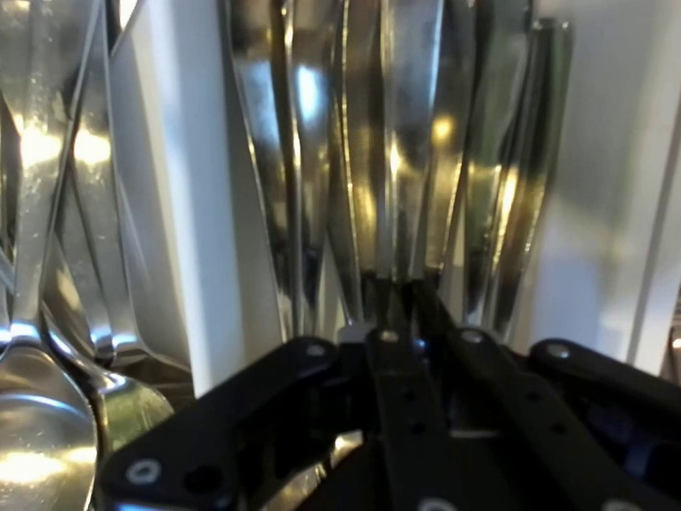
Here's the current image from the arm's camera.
Looking through the camera, the drawer among metal handles near [310, 143] is about 6.3 inches away.
The depth at the spot at pixel [574, 355] is 4.8 inches.
The distance between the lens and the spot at pixel [99, 299] is 6.6 inches.
The depth of the spot at pixel [218, 355] is 6.3 inches.
Between the spot at pixel [218, 355] and the spot at pixel [306, 194], the distance is 2.3 inches.
Of the spot at pixel [330, 177] and the spot at pixel [394, 483], the camera is closer to the spot at pixel [394, 483].
The estimated distance from the drawer among metal handles near [310, 143] to the spot at pixel [99, 299] is 3.4 inches.
